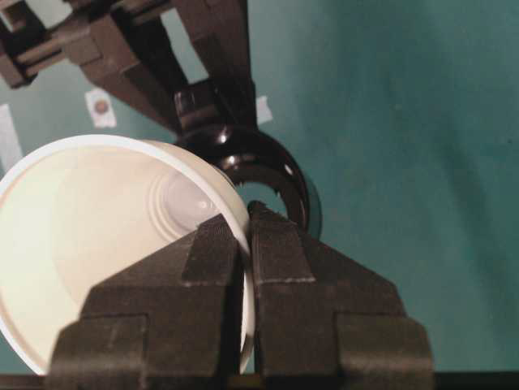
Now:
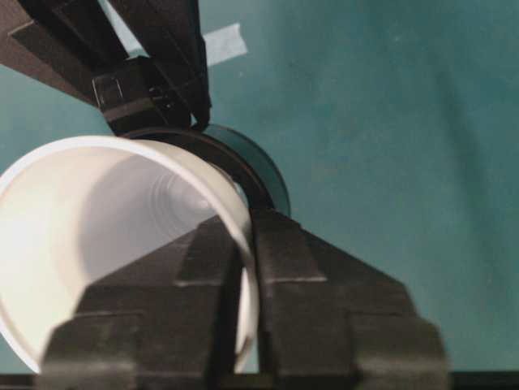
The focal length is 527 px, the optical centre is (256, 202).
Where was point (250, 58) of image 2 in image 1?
[275, 123]
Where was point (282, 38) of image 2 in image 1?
[302, 106]
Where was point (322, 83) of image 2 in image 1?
[337, 143]
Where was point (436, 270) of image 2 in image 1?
[448, 309]
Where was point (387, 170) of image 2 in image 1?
[397, 217]
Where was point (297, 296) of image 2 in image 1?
on the gripper
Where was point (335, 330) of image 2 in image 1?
on the gripper
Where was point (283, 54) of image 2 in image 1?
[303, 120]
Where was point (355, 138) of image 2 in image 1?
[368, 189]
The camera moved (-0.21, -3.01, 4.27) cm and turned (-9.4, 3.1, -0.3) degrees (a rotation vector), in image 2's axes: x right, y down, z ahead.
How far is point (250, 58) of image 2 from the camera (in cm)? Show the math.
Same point in image 1: (275, 123)
Lens distortion: small
Corrected for the turn = (275, 123) rotated by (9.4, -3.1, 0.3) degrees = (247, 32)
Shift in y = 32 - 58 = -26 px
Pixels from centre = 32 - 202 = -170 px
Depth = (focal length * move down - pixels from centre * move ahead) / shift = (527 * (-3.01) - (-170) * 4.27) / (-26) = (-1586.27 - (-725.9)) / (-26) = -860.37 / (-26) = 33.1 cm
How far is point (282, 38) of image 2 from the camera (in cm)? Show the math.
Same point in image 1: (302, 106)
Lens distortion: small
Corrected for the turn = (302, 106) rotated by (9.4, -3.1, 0.3) degrees = (275, 14)
Shift in y = 14 - 38 = -24 px
Pixels from centre = 14 - 202 = -188 px
Depth = (focal length * move down - pixels from centre * move ahead) / shift = (527 * (-3.01) - (-188) * 4.27) / (-24) = (-1586.27 - (-802.76)) / (-24) = -783.51 / (-24) = 32.6 cm
